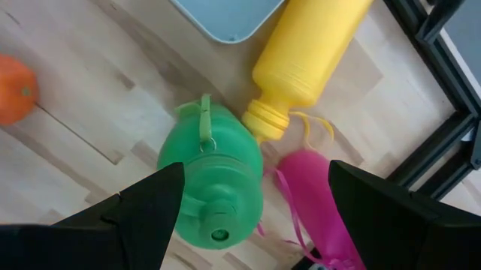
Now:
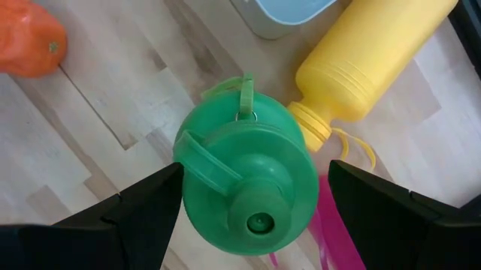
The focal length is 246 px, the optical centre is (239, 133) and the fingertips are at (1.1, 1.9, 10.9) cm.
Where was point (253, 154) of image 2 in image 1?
[214, 183]
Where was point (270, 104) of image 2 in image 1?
[228, 125]
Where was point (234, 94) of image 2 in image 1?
[196, 119]
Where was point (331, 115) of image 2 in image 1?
[287, 106]
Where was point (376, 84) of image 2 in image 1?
[318, 77]
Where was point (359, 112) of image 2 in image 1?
[309, 101]
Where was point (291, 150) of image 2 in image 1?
[240, 178]
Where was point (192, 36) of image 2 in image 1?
[154, 54]
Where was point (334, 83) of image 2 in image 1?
[283, 83]
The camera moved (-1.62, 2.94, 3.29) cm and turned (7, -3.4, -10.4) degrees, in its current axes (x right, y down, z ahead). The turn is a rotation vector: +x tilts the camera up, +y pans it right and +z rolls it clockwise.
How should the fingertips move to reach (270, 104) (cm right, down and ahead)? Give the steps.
Match in image 1: (228, 125)
Lens distortion: small
Without the rotation = (228, 125) rotated by (-7, 3.4, 10.4) degrees = (241, 154)
Disparity in y = 154 - 104 = 50 px
Pixels from centre = 154 - 133 = 21 px
Depth = (focal length * move down - pixels from centre * move ahead) / disparity = (246 * 2.94 - 21 * 3.29) / 50 = (723.24 - 69.09) / 50 = 654.15 / 50 = 13.1 cm
Right of the camera = (x - centre x) * depth / focal length = (270 - 239) * 13.1 / 246 = 1.7 cm
Down from the camera = (y - centre y) * depth / focal length = (104 - 133) * 13.1 / 246 = -1.5 cm
From the fingertips = (right, down, depth) - fingertips = (1.7, -1.5, 13.1) - (1.1, 1.9, 10.9) = (0.6, -3.4, 2.2) cm
Between the fingers? no
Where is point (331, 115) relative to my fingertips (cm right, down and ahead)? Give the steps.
Match in image 1: (287, 106)
Lens distortion: small
Without the rotation = (287, 106) rotated by (-7, 3.4, 10.4) degrees = (303, 146)
Disparity in y = 146 - 115 = 31 px
Pixels from centre = 146 - 133 = 13 px
Depth = (focal length * move down - pixels from centre * move ahead) / disparity = (246 * 2.94 - 13 * 3.29) / 31 = (723.24 - 42.77) / 31 = 680.47 / 31 = 22.0 cm
Right of the camera = (x - centre x) * depth / focal length = (331 - 239) * 22.0 / 246 = 8.2 cm
Down from the camera = (y - centre y) * depth / focal length = (115 - 133) * 22.0 / 246 = -1.6 cm
From the fingertips = (right, down, depth) - fingertips = (8.2, -1.6, 22.0) - (1.1, 1.9, 10.9) = (7.1, -3.5, 11.1) cm
Between the fingers? no
